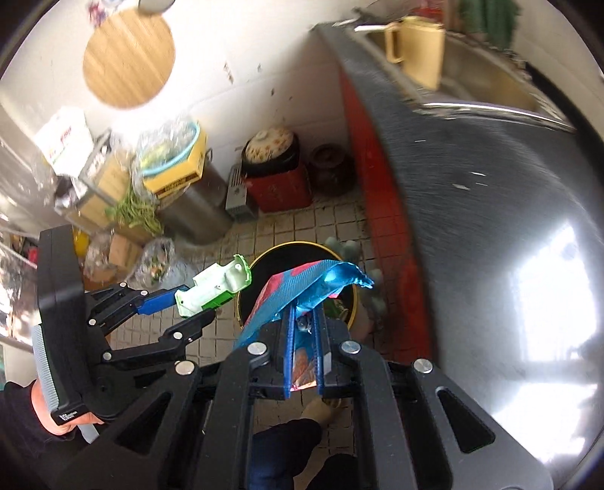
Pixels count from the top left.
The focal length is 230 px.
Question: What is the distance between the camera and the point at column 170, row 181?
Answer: 30in

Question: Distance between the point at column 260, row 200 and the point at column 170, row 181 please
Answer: 17in

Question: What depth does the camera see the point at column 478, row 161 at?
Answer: 7in

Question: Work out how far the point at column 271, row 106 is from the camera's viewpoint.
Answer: 34in

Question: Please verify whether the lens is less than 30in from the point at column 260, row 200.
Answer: nope

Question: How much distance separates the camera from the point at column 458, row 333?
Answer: 5in

